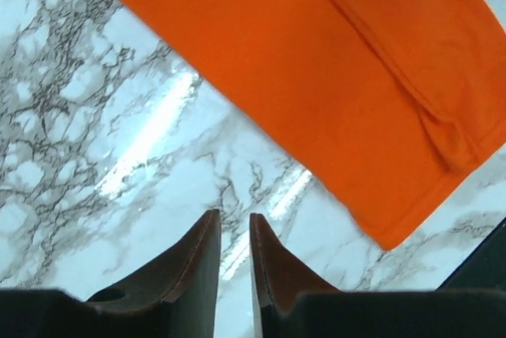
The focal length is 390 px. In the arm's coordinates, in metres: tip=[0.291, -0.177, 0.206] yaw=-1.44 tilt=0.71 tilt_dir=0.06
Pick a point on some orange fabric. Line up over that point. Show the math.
Orange fabric: at (348, 35)
Where the gripper would land: (229, 156)
Gap right in the picture: about 0.097 m
Gap up in the picture: about 0.097 m
Picture right, in the arm's axes = (cos(yaw), sin(yaw)) = (cos(-1.44), sin(-1.44)) = (0.130, -0.991)
Picture up, in the arm's axes = (-sin(yaw), cos(yaw)) = (0.991, 0.130)
Move = gap right * picture right + gap up * picture up = 0.097 * (0.130, -0.991) + 0.097 * (0.991, 0.130) = (0.109, -0.084) m
Goal = tip + move = (0.291, -0.177) + (0.109, -0.084) = (0.400, -0.261) m
Distance to move = sqrt(0.109^2 + (-0.084)^2) = 0.138 m
Lined up already (within 0.02 m)? 0.138 >= 0.02, so no
